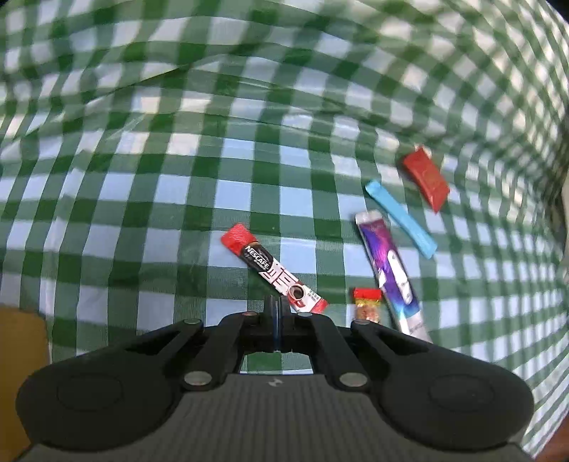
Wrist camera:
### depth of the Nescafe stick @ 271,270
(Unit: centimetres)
21.5 cm

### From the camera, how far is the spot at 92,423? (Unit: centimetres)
3.4 cm

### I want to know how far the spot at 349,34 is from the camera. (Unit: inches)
8.2 in

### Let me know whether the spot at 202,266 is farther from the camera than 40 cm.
no

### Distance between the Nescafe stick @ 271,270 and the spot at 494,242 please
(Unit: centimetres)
35.5 cm

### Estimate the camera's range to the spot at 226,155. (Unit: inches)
10.2 in

